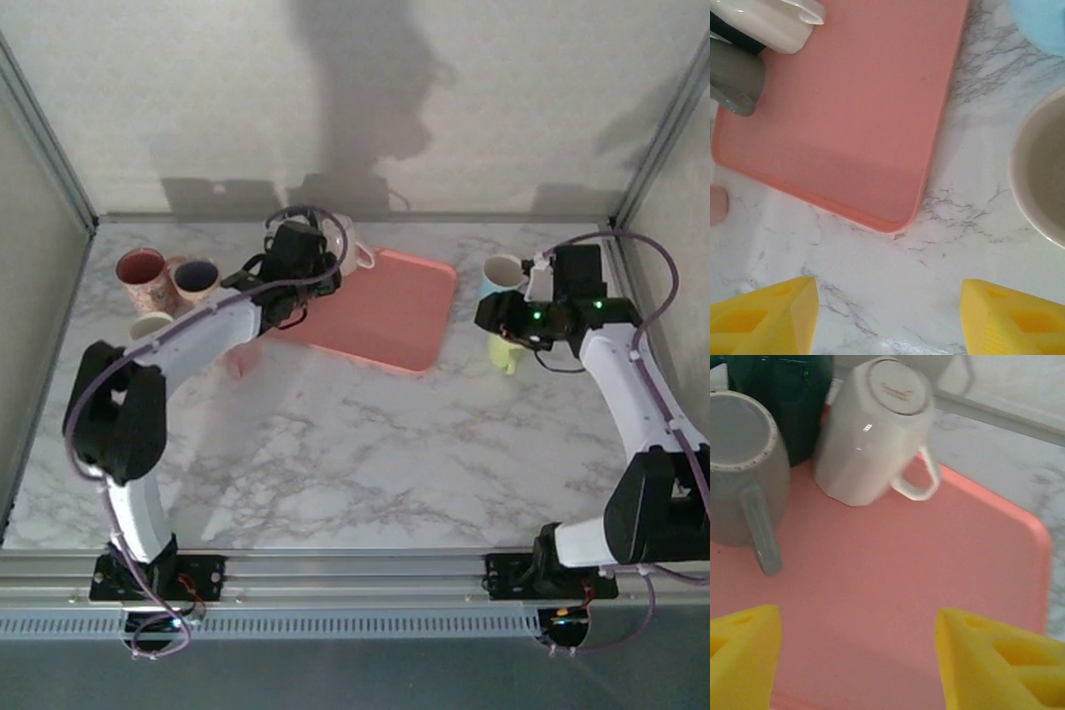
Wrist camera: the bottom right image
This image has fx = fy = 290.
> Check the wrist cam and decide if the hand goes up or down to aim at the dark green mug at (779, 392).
Up, as the camera sees it.
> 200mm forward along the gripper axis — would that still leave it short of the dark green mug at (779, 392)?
Nope
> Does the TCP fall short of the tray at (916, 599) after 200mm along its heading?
Nope
